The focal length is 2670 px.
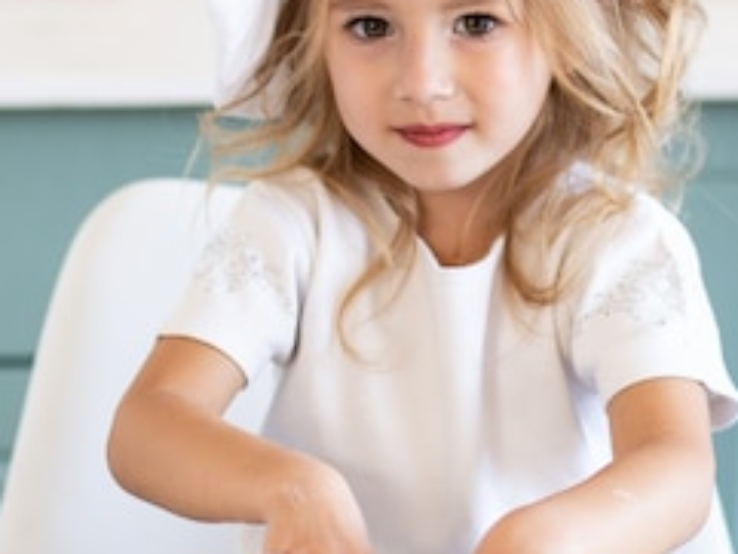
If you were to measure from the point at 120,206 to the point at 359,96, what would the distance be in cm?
21

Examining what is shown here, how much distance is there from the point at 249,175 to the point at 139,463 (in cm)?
22

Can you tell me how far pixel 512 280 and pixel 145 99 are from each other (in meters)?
0.68

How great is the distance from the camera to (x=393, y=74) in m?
1.33

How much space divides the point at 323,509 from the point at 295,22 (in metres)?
0.34

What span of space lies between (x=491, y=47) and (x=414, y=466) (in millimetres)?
233

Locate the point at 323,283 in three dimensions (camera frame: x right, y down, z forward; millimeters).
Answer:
(-24, 3, 1428)

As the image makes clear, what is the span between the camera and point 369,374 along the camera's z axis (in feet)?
4.70

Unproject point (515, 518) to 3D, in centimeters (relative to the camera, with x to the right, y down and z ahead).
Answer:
(6, 11, 117)

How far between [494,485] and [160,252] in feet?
0.75

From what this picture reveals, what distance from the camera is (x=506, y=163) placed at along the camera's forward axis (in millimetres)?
1445

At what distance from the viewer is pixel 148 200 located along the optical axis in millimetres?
1497

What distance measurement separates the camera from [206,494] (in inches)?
49.5

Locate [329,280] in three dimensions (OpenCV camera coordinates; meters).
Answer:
(-0.02, 0.00, 1.43)

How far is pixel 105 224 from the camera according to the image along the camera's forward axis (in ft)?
4.85

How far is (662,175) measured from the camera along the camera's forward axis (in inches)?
58.3

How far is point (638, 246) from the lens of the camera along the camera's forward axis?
1.40m

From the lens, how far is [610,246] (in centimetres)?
139
